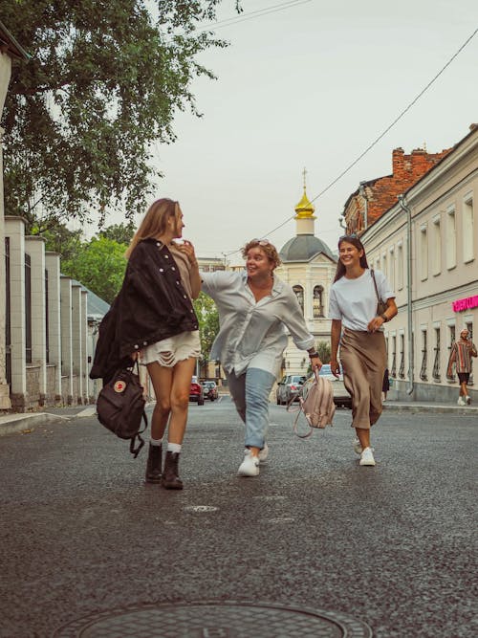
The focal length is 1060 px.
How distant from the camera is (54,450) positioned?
407 inches

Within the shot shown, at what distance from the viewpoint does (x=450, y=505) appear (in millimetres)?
6180

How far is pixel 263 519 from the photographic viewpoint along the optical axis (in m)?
5.64

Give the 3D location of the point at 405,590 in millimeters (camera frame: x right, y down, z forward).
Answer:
(629, 1024, 4012)

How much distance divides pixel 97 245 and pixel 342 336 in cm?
6712

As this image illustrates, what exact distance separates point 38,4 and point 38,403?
836 cm

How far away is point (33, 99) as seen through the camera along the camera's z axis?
73.6 feet

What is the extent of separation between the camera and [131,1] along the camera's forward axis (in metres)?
21.5

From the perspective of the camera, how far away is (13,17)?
1988 centimetres

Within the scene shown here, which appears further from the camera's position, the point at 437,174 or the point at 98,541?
the point at 437,174

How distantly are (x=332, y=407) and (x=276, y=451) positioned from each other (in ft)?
4.16

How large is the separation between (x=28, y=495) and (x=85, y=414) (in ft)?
44.9

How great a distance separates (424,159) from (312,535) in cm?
5331

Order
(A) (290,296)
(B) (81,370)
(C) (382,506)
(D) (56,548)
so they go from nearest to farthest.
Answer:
(D) (56,548)
(C) (382,506)
(A) (290,296)
(B) (81,370)

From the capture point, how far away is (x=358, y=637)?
3357 millimetres

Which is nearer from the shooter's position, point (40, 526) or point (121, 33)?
point (40, 526)

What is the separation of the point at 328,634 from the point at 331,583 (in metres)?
0.73

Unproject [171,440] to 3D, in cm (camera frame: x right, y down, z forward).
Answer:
(-44, 79, 690)

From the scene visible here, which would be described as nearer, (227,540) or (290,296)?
(227,540)

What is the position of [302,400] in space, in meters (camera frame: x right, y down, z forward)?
(0.53, 0.68, 8.92)

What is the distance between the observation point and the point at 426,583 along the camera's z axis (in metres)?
4.13

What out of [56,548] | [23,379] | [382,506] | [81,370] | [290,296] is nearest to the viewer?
[56,548]
